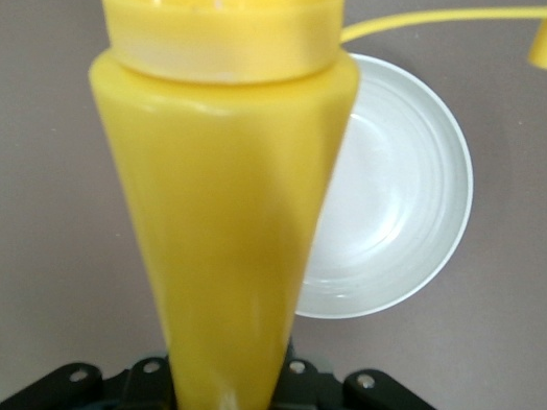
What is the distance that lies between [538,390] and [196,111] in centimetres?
40.1

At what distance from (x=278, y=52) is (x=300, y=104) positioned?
1.6 centimetres

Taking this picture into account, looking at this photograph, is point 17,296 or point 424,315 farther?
point 17,296

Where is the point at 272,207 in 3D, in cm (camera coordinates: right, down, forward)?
(0.0, 0.0, 10.4)

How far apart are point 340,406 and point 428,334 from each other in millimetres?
267

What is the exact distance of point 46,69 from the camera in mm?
307

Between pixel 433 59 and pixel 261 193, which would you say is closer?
pixel 261 193

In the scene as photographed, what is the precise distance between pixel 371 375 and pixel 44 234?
330 mm

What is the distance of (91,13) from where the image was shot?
0.957 ft

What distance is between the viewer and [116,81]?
0.09m

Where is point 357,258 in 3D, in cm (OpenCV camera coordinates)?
(6.7, 4.2, 32.3)

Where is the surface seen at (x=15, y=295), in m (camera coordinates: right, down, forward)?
(-0.240, 0.084, 0.372)

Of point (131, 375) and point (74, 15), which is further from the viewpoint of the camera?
point (74, 15)

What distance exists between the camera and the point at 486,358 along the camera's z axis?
346 mm

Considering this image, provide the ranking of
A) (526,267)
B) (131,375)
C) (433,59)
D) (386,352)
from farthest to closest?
(386,352), (526,267), (433,59), (131,375)

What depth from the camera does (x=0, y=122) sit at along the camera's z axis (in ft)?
1.06

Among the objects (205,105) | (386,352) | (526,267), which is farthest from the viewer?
(386,352)

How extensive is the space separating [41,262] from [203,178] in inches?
13.08

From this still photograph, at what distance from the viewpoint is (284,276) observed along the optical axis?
11.5 centimetres

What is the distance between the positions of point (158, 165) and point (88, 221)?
284 mm

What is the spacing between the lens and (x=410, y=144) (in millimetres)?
291

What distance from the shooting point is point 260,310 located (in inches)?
3.85

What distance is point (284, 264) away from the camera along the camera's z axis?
11.6 centimetres
